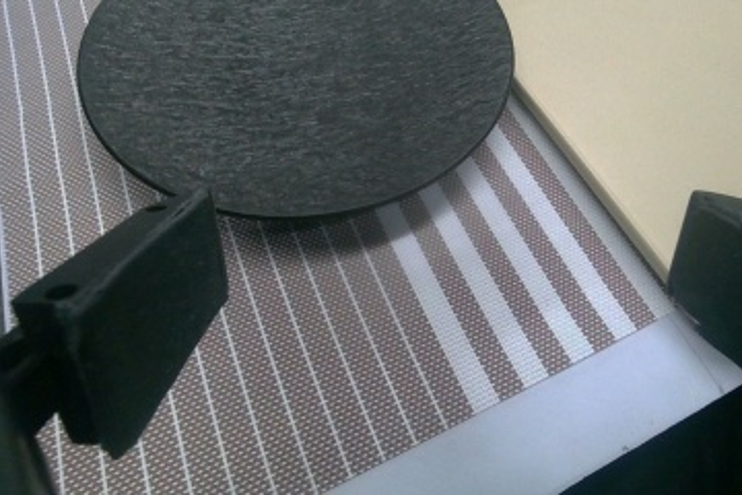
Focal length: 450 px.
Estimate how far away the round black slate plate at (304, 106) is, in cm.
20.0
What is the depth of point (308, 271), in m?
0.192
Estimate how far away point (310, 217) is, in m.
0.177
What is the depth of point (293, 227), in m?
0.200
